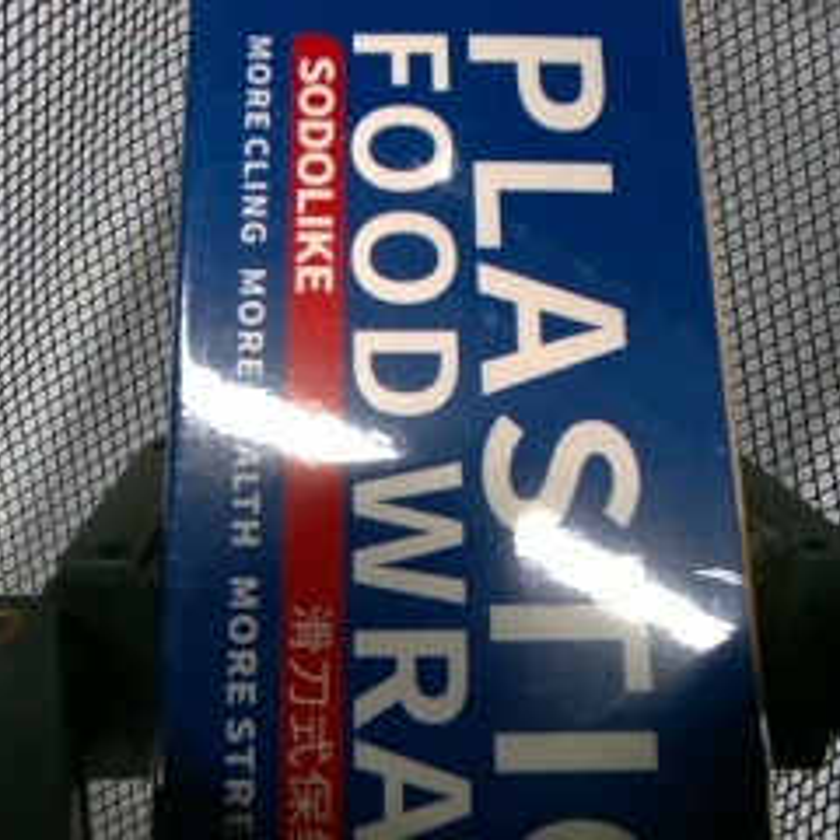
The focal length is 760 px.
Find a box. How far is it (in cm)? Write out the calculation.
Location: (460, 670)
Edge pixels: (176, 419), (726, 419)
Apparent span = 726 − 176 = 550 px
Physical span ≈ 5.2 cm
Distance from the camera = focal length × physical span ÷ apparent span = 760 × 5.2 ÷ 550 = 7.2 cm
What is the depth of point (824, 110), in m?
0.16
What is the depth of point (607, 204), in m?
0.08
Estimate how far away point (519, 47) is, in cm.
7.8
